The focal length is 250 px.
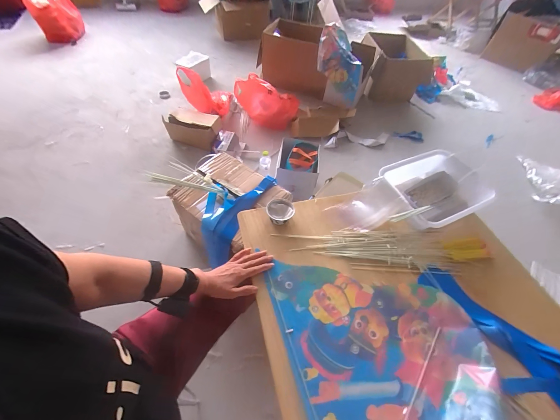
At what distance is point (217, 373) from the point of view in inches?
38.58

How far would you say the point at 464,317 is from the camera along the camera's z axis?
0.63 metres

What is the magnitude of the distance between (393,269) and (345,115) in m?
1.55

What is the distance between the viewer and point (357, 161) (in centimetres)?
187.0

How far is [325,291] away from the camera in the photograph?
0.64 meters

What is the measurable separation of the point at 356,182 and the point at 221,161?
696mm

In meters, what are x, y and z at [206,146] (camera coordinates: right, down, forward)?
(-0.497, -0.430, 1.680)

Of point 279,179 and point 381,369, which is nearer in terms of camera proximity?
point 381,369

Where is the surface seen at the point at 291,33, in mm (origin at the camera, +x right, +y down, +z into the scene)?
(96, -1461, 2061)

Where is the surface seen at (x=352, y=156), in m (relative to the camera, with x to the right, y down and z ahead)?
(0.548, -0.405, 1.888)

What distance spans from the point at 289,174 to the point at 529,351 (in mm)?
1052

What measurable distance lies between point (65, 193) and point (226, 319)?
5.386ft

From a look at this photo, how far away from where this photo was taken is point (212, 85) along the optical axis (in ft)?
8.36

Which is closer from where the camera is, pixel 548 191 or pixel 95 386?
pixel 95 386

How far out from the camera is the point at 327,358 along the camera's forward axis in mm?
555

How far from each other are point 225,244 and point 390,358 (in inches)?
25.89

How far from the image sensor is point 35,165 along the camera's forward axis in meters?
1.61

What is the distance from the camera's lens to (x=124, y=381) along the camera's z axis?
0.892ft

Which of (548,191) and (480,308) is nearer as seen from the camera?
(480,308)

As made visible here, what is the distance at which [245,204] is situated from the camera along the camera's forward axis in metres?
1.06

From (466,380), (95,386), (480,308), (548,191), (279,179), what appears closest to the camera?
(95,386)

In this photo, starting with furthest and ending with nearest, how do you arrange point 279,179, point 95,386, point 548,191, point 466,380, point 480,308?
point 548,191
point 279,179
point 480,308
point 466,380
point 95,386

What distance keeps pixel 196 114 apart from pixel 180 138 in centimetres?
20.5
